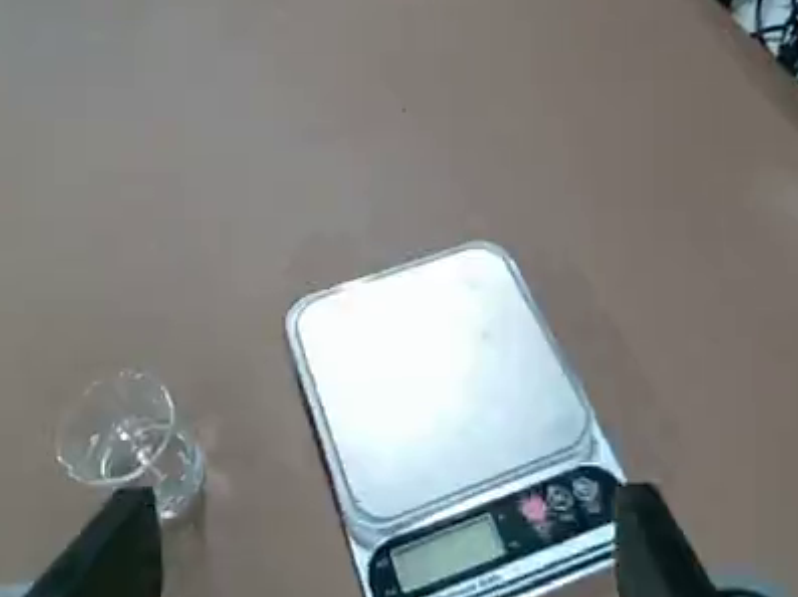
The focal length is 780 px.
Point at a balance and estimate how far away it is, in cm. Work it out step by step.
Position in the image: (471, 465)
Opposite edges: (332, 479), (584, 397)
Size in the image = √((584 − 332)² + (479 − 397)²) = 265 px
Actual size ≈ 14.4 cm
Distance from the camera = focal length × actual size ÷ size in the image = 780 × 14.4 ÷ 265 = 42.4 cm
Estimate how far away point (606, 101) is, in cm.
62.1
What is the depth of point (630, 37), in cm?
66.9
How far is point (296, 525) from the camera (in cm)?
42.4
